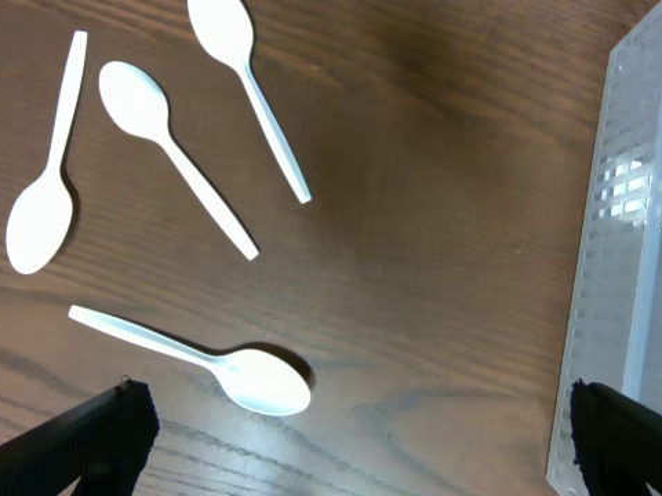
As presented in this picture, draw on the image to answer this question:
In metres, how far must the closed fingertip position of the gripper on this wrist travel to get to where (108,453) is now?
0.047

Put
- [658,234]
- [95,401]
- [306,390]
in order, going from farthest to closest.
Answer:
[306,390] → [658,234] → [95,401]

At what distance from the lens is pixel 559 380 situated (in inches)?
11.81

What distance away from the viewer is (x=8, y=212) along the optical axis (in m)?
0.303

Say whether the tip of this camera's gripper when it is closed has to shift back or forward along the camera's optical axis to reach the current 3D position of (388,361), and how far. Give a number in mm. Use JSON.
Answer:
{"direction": "forward", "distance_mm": 205}

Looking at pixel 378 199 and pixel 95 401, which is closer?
pixel 95 401

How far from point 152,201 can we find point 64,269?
0.071 metres

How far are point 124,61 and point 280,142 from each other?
0.392 feet

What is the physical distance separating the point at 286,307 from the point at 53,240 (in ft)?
0.514

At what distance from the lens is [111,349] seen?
0.298m

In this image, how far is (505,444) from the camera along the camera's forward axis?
0.975ft

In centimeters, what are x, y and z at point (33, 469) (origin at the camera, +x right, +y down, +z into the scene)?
(-4.2, 3.1, 6.6)

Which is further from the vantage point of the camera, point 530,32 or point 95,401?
point 530,32

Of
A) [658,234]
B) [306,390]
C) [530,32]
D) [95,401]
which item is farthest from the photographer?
[530,32]

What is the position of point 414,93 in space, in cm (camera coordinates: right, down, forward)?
(5.9, -11.0, 31.3)

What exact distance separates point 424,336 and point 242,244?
137 millimetres

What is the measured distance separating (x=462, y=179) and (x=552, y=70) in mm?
107

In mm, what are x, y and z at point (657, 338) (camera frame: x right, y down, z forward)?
(232, 64, 302)

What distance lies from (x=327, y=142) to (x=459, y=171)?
0.310ft

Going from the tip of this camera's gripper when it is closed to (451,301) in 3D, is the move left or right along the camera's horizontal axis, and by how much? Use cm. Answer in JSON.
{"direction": "right", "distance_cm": 7.8}

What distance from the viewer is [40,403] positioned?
0.969 ft

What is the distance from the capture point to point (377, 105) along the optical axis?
1.024 feet

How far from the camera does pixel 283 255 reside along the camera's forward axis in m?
0.304

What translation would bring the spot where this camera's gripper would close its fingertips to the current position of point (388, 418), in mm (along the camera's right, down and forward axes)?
(34, 80, 202)

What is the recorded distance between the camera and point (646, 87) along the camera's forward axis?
0.249m

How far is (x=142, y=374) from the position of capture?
0.976ft

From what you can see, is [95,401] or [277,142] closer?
[95,401]
